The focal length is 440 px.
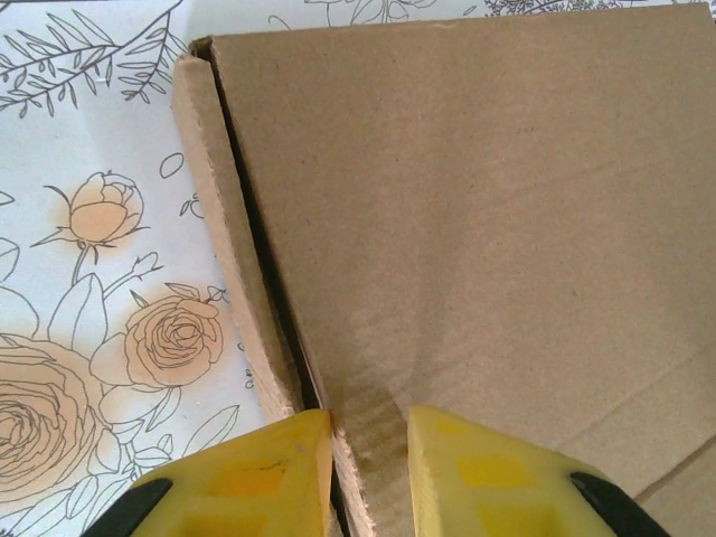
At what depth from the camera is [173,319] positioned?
0.12m

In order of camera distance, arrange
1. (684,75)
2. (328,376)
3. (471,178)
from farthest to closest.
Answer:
(684,75) → (471,178) → (328,376)

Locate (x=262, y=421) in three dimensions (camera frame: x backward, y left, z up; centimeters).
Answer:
(-13.9, 3.2, -4.8)

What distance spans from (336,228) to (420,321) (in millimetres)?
29

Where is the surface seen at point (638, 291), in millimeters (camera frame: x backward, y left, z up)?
(-134, -86, -7)

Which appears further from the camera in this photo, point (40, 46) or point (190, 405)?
point (190, 405)

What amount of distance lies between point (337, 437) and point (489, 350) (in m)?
0.04

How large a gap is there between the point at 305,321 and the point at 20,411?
77 millimetres

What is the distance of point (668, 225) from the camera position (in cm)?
14.5

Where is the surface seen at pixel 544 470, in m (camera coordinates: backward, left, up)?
(-0.065, -0.028, -0.030)

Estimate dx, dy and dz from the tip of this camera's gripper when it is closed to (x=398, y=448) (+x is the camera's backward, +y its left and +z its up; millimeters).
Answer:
(-2, -6, -5)

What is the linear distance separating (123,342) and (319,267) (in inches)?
2.50

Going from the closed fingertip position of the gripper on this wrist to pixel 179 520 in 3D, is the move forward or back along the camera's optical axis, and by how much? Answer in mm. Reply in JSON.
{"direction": "back", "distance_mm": 35}

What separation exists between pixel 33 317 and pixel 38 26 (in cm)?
7.0

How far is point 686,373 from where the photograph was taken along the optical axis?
14.2 cm

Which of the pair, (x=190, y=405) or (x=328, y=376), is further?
(x=190, y=405)

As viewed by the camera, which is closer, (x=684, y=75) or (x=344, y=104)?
(x=344, y=104)

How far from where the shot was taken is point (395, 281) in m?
0.10

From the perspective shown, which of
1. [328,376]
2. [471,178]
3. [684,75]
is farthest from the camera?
[684,75]

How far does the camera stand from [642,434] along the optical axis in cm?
13.1

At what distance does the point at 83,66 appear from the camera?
0.354 feet

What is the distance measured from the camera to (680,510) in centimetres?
13.6

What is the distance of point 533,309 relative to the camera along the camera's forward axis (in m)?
0.12

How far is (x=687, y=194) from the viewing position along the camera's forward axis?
152 mm

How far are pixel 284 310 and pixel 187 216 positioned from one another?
0.05 meters

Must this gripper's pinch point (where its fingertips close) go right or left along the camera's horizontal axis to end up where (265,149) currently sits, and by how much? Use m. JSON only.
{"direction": "left", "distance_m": 0.021}

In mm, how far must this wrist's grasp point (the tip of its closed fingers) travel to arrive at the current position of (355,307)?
26
